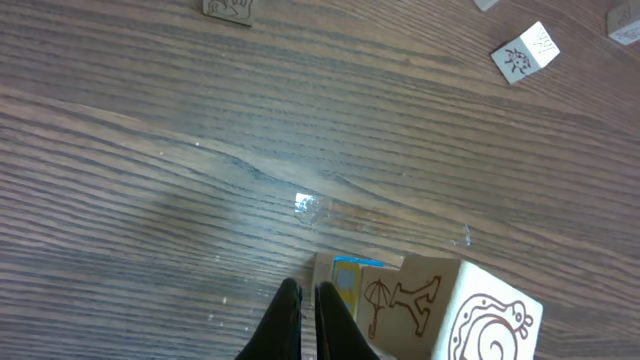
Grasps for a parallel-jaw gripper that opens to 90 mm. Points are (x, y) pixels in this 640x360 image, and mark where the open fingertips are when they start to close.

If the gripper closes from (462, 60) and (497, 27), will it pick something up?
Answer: No

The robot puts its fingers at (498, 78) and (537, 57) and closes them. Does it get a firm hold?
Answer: Yes

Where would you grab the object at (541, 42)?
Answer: [[506, 85], [510, 29]]

